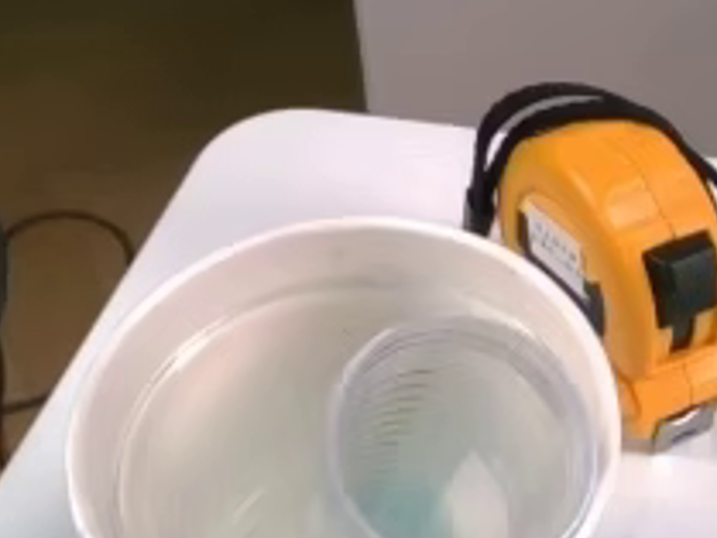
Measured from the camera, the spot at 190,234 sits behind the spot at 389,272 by 0.14 m.
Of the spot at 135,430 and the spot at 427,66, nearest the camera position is the spot at 135,430.
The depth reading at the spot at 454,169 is 0.32 m.
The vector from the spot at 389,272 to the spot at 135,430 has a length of 0.05 m.
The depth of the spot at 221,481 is 0.16 m.
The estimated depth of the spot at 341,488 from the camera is 0.15 m.
